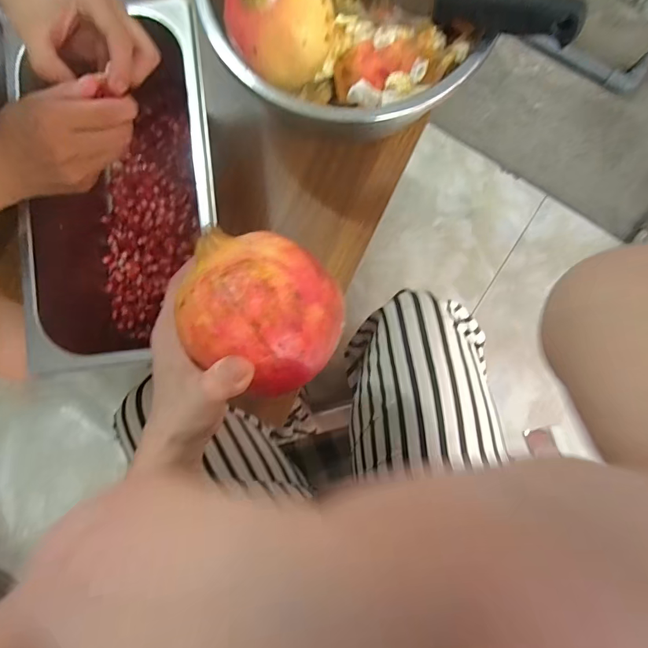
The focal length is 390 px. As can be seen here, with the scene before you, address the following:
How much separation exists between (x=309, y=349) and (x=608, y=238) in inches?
37.50

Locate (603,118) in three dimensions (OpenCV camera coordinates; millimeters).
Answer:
(642, -470, 886)

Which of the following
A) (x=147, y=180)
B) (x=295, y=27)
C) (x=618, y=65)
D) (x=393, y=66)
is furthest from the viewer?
(x=618, y=65)

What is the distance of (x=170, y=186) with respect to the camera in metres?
0.437

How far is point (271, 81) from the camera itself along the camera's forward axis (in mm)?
345

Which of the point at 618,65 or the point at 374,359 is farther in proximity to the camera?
the point at 618,65

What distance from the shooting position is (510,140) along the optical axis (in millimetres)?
908

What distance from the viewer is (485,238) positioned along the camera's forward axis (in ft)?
2.924

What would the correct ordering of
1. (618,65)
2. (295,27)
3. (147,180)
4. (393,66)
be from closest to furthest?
(295,27) → (393,66) → (147,180) → (618,65)

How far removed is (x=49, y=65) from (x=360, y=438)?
0.459 meters

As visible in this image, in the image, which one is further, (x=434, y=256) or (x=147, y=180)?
(x=434, y=256)

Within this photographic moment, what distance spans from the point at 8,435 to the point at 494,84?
1399mm

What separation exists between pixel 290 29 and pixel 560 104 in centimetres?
86.1

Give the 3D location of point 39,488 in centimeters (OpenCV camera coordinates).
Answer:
(-69.5, 40.4, 98.3)

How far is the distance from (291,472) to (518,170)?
849 millimetres

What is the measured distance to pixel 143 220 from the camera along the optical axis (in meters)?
0.437

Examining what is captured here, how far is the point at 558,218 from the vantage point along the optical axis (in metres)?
0.873

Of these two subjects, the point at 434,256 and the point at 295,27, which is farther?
the point at 434,256

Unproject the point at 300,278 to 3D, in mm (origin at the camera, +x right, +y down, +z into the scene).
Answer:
(-13, -25, 219)

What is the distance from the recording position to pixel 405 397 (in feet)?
1.475

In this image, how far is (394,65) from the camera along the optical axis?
37.6 centimetres

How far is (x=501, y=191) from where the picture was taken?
892 millimetres

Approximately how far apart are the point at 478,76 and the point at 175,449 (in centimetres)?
104.6
